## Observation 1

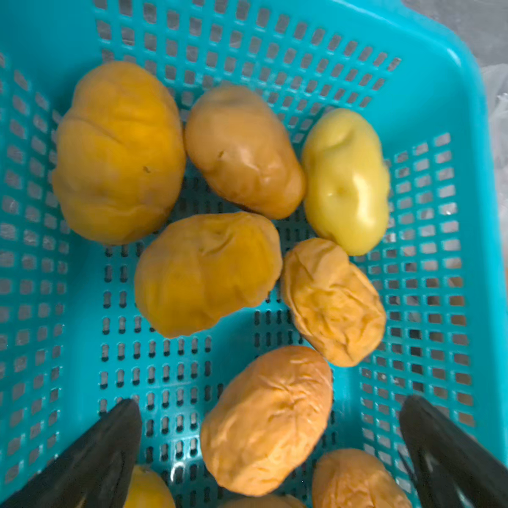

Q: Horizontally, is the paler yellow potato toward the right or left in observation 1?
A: left
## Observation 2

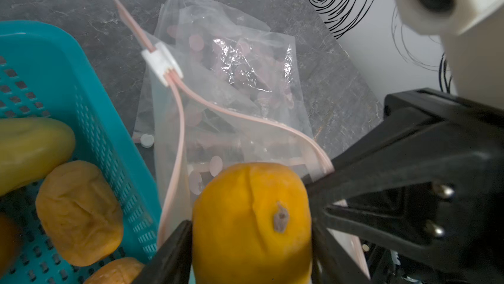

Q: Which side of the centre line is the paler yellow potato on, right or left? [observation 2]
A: left
